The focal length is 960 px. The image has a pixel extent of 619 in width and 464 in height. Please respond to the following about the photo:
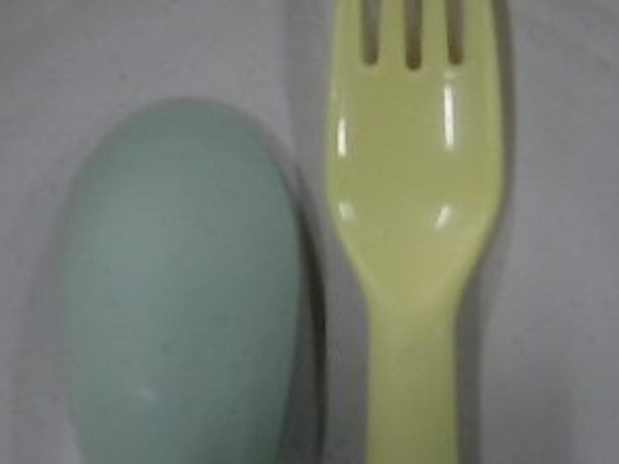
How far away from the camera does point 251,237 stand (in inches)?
5.45

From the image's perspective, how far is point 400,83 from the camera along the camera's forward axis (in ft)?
0.446

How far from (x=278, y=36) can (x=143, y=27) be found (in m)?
0.019

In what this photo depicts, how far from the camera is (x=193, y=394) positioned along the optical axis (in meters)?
0.137

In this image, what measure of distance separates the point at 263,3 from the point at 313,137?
0.021m

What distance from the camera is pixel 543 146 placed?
14.1cm

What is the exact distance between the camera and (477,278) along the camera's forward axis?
14.5 cm

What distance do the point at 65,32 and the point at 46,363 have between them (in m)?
0.051

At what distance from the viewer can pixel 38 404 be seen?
0.156 metres

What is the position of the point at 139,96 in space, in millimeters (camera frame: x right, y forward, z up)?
(-25, 148, 20)

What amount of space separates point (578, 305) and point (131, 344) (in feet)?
0.217

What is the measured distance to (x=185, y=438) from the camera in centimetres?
13.9

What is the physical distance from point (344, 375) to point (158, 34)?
0.191 ft

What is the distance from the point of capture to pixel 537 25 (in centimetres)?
13.6

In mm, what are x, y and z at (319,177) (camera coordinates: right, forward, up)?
(2, 146, 8)

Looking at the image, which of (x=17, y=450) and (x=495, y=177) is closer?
(x=495, y=177)

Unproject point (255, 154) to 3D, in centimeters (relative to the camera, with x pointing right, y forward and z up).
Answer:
(-0.8, 14.3, 1.1)

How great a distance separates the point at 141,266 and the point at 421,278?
0.129 feet

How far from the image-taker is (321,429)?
151mm
